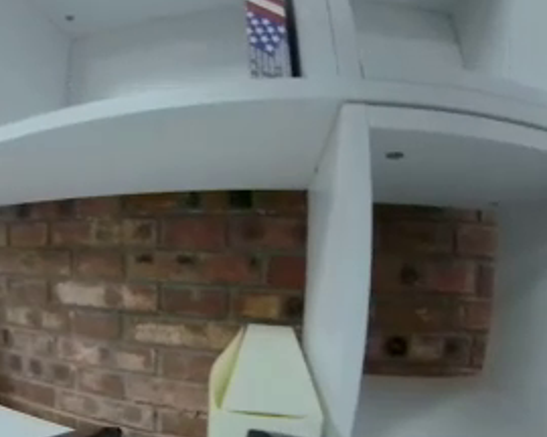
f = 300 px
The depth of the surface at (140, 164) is 31.8 cm.
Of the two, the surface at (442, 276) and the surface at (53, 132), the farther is the surface at (442, 276).
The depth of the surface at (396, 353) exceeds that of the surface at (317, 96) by 27.8 cm.
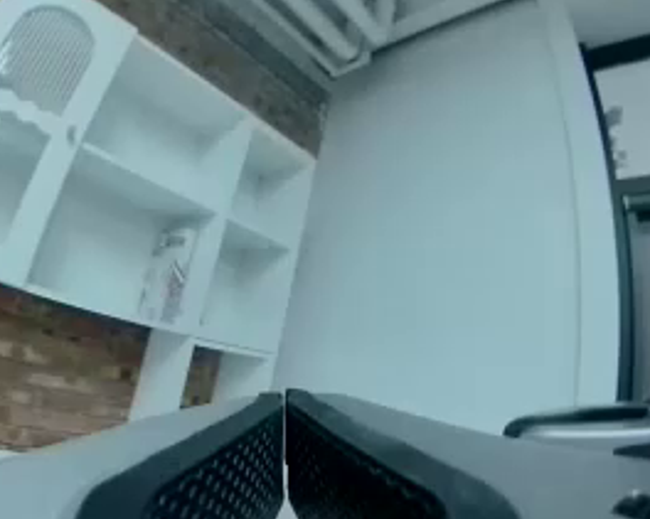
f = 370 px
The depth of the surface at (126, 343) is 102.9 cm.
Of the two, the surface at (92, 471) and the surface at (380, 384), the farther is the surface at (380, 384).
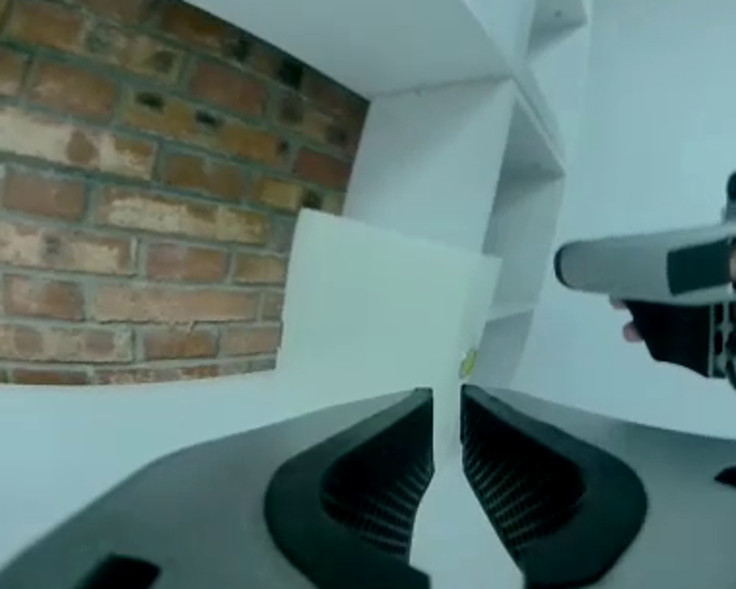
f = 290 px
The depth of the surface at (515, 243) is 48.0 cm.
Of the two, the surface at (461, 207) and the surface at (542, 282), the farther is the surface at (542, 282).
